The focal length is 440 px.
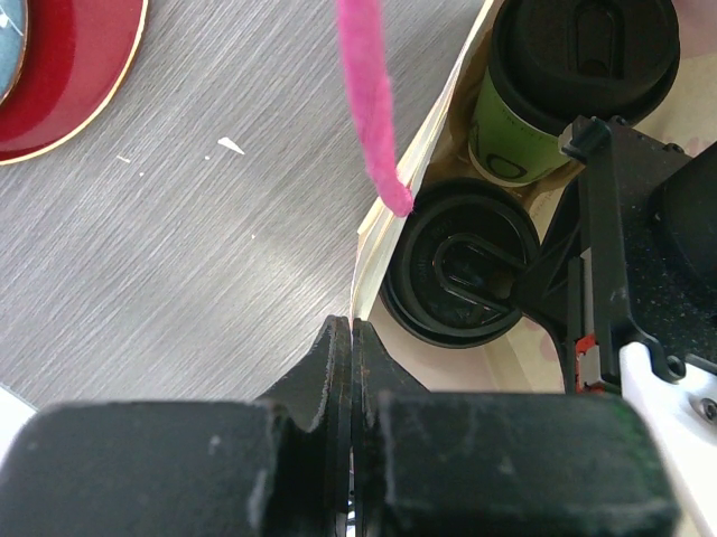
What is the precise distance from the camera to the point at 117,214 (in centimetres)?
36.4

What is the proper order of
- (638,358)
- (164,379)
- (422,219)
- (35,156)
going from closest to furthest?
(638,358), (422,219), (35,156), (164,379)

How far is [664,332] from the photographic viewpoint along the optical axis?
9.9cm

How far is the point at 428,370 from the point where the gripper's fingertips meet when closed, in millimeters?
272

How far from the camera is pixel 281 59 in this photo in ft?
1.097

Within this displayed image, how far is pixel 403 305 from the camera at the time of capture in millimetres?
226

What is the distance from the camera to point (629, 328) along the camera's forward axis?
0.099 m

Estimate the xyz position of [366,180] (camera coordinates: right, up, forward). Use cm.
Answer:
(0.6, 7.4, 36.2)

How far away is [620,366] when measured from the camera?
0.099 metres

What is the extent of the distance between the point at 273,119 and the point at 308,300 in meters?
0.154

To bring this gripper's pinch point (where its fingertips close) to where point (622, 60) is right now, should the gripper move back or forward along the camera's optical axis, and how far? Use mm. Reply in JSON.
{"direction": "forward", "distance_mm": 43}

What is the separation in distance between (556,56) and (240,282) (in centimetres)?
29.0

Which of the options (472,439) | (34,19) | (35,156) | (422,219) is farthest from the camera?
(35,156)

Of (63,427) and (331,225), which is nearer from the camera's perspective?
(63,427)

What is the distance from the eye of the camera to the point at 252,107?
343mm

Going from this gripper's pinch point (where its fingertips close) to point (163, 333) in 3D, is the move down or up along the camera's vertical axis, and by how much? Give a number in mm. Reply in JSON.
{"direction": "down", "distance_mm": 39}

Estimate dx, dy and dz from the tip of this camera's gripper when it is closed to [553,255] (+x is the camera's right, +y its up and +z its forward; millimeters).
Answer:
(83, 25, 31)

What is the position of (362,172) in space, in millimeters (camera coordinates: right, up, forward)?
(2, 80, 360)

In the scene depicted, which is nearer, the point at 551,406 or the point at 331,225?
the point at 551,406

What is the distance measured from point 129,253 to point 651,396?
1.261 feet

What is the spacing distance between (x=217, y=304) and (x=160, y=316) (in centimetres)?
5.3

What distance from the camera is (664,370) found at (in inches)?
3.76

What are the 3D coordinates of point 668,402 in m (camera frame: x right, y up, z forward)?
(0.067, -0.028, 0.094)

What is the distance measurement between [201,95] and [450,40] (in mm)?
197

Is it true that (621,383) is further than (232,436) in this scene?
Yes

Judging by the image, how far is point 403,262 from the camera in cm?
21.8

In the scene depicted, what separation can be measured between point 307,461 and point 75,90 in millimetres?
388
